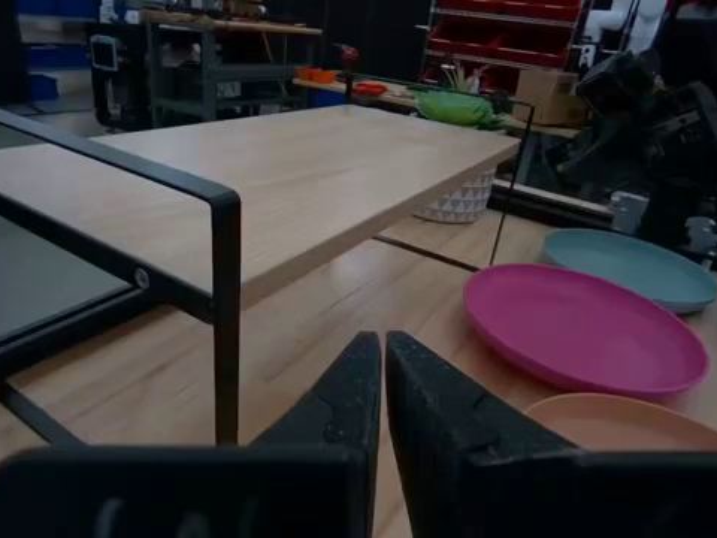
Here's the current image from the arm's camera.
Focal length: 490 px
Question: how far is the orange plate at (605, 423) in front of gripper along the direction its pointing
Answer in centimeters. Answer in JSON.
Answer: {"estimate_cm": 17.8}

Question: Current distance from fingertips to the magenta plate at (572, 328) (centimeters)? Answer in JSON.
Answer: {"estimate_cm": 38.5}

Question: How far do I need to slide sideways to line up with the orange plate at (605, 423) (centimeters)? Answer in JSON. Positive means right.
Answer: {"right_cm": 16.7}

